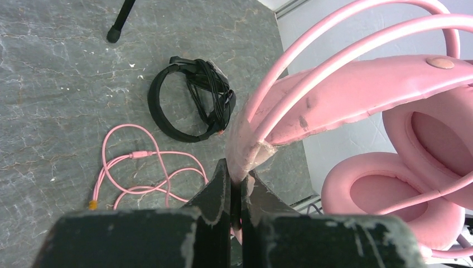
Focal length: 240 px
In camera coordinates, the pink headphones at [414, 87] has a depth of 10.9 centimetres.
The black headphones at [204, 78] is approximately 16.4 centimetres in width.
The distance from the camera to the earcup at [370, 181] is 21.2 centimetres.
